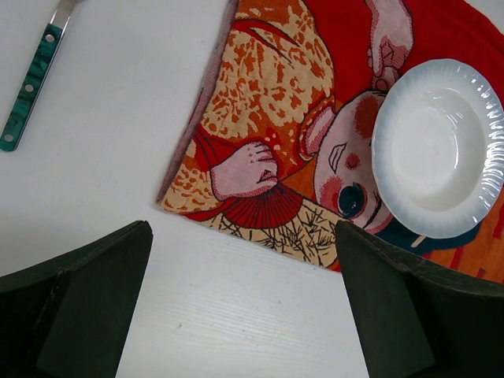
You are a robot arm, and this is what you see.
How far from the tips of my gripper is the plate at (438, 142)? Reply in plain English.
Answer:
Looks like 349 millimetres.
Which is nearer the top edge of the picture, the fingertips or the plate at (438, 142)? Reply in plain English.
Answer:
The plate at (438, 142) is closer to the top edge than the fingertips.
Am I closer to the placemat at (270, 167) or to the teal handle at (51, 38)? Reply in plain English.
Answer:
The answer is the placemat.
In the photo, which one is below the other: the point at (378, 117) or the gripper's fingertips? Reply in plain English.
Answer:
In the photo, the gripper's fingertips are below the point at (378, 117).
